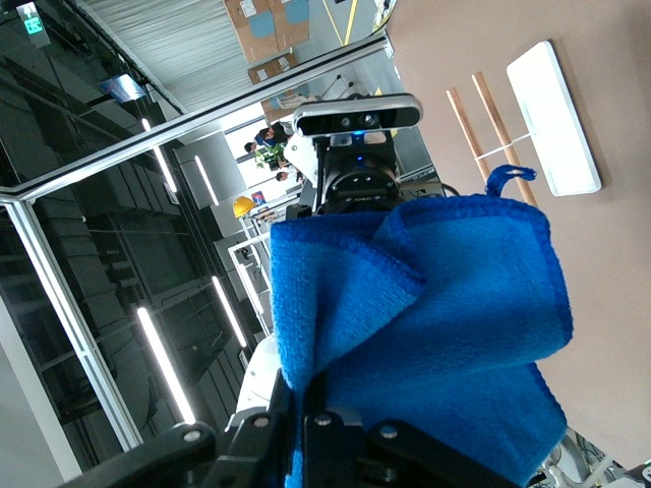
What's the range from the camera to the point at (544, 323) (m)? Digits only.
0.160
What's the range from the camera to the point at (397, 397) (m)? Digits only.
0.154
What's the range from the camera to the point at (280, 374) (m)? Digits only.
0.150
What's the range from the camera to the point at (371, 46) (m)? Digits only.
1.136
